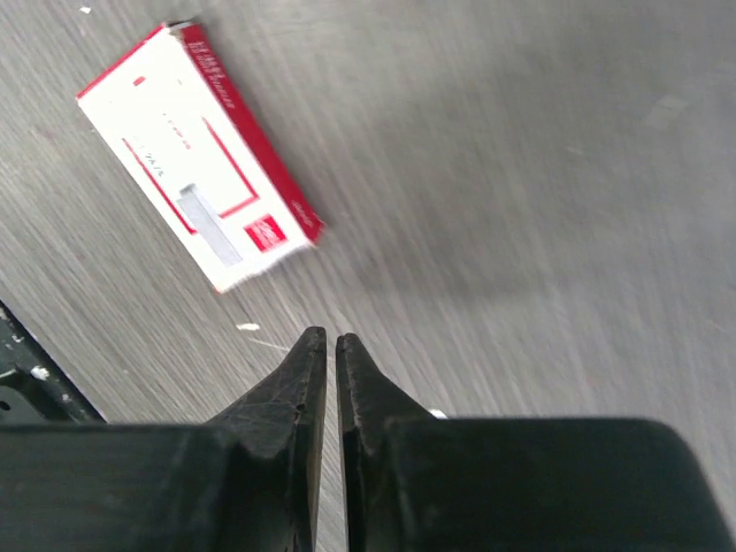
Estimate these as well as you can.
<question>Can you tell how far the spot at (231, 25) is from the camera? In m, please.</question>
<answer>0.133</answer>
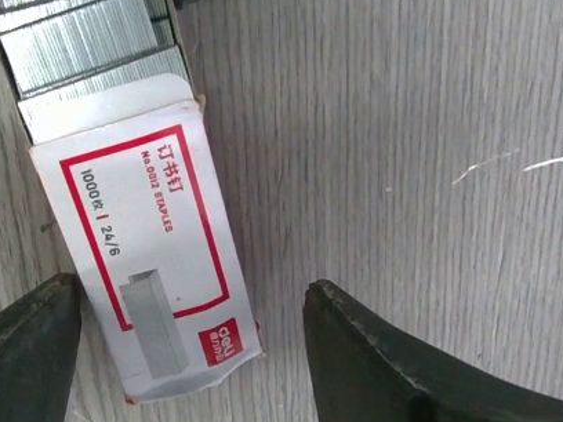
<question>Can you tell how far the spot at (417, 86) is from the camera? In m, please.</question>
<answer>0.157</answer>
